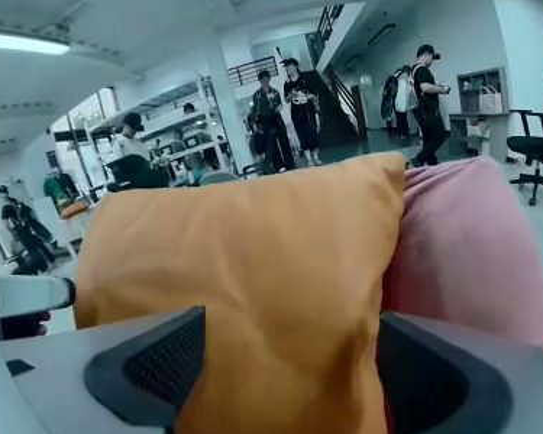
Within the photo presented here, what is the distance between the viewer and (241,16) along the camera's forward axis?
7.459 ft

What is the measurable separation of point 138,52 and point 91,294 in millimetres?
3895

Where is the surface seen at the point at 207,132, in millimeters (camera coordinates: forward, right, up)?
(2750, -862, 1120)

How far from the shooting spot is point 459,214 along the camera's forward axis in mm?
156

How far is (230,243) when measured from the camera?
174 millimetres

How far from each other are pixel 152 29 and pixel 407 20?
432.4cm

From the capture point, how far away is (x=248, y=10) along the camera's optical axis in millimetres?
2228

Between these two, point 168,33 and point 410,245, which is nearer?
point 410,245

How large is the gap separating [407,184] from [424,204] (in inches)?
1.30

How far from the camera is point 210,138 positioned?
9.049ft

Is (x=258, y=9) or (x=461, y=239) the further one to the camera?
(x=258, y=9)

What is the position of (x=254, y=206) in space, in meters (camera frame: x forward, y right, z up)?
(0.184, -0.015, 0.009)

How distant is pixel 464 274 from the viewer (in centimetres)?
14.0

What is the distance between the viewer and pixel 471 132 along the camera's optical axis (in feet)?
7.066

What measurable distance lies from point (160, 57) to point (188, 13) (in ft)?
2.885

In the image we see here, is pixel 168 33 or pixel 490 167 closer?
pixel 490 167

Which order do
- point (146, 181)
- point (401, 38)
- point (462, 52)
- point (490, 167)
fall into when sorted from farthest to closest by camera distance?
point (401, 38) → point (462, 52) → point (146, 181) → point (490, 167)

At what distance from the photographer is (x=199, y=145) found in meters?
2.605

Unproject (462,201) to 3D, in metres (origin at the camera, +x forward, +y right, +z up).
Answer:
(0.157, 0.172, 0.011)

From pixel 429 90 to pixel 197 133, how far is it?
2913 millimetres

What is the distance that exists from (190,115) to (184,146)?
1.598 feet

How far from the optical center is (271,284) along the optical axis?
0.152 metres

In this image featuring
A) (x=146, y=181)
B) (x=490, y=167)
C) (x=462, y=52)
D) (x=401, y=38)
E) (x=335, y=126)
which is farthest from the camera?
(x=335, y=126)
